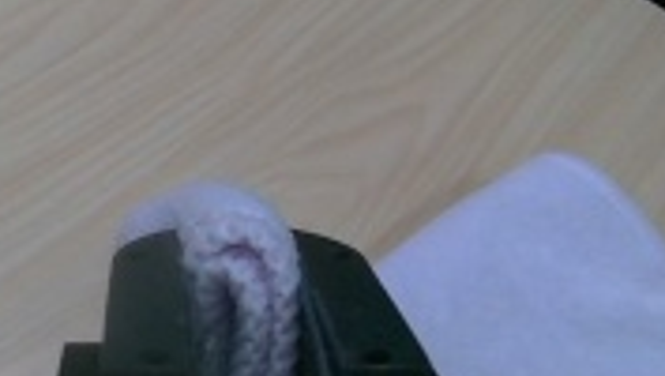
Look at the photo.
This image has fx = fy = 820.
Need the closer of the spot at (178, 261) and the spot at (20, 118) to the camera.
the spot at (178, 261)
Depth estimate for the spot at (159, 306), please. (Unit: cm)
~8.5 centimetres
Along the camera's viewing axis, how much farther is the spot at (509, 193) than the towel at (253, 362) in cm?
~24.5 centimetres
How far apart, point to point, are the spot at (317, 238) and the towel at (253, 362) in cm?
~2.3 centimetres
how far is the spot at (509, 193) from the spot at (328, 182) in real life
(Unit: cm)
~7.0 centimetres
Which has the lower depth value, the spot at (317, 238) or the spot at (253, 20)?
the spot at (317, 238)
